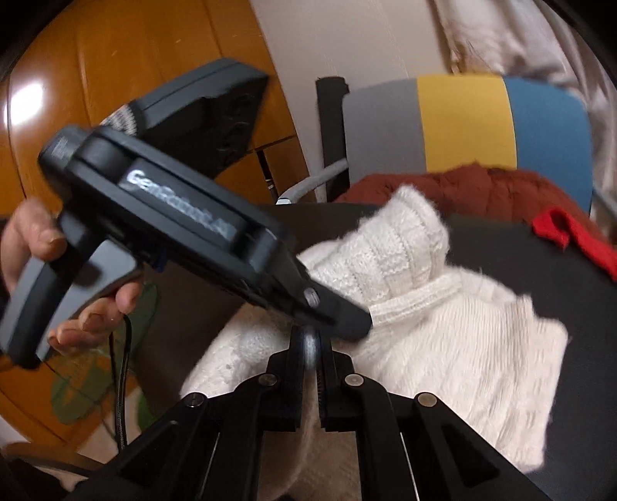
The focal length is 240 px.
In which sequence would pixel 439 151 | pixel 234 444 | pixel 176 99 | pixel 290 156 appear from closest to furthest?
pixel 234 444
pixel 176 99
pixel 439 151
pixel 290 156

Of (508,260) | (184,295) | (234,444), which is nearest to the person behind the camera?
(234,444)

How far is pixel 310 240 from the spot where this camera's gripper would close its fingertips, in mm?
334

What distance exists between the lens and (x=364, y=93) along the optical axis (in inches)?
32.21

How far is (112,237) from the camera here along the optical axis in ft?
0.257

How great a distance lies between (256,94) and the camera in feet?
0.328

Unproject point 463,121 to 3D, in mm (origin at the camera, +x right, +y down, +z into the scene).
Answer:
(579, -543, 599)

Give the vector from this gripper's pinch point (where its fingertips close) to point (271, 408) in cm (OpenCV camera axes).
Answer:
(-1.3, 0.9, -6.2)

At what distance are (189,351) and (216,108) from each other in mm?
315

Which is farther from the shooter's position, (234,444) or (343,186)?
(343,186)

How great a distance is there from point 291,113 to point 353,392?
65.95 inches

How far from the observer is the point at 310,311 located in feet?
0.334

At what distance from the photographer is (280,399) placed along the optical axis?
0.072 meters

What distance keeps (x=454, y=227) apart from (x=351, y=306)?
34.8cm

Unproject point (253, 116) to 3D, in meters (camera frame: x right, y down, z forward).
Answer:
(-0.032, -0.091, 0.119)

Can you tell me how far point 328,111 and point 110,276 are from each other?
50.20 inches

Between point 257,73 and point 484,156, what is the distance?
0.906m

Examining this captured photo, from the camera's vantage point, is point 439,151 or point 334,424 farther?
point 439,151

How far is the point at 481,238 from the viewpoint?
30.4cm

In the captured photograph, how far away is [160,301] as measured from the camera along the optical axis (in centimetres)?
44.2

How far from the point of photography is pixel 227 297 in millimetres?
380

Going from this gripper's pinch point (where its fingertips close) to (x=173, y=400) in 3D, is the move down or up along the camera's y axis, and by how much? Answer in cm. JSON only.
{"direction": "down", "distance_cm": 13.0}

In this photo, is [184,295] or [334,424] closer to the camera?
[334,424]

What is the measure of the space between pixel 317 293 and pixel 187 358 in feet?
0.920

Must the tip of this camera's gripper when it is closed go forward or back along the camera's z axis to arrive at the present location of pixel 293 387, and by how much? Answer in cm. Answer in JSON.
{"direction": "back", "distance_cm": 5.1}

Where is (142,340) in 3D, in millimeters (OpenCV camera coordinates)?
(-306, 134, 348)

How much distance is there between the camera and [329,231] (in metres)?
0.462
